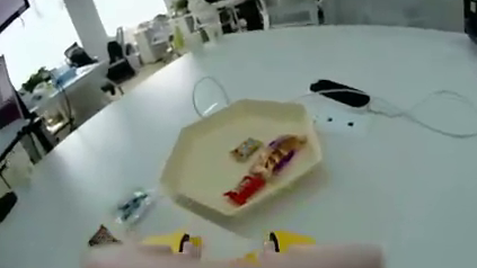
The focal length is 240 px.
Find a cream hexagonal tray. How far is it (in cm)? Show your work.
Pixel: (192, 170)
Opposite edges: (168, 195), (310, 117)
Apparent span = sqrt((310 - 168)**2 + (195 - 117)**2) = 162 px
Real span ~ 22.3 cm
Distance = focal length * real span / apparent span = 240 * 22.3 / 162 = 33.0 cm
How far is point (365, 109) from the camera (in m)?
0.33
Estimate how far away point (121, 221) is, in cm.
26.9
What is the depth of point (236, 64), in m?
0.66
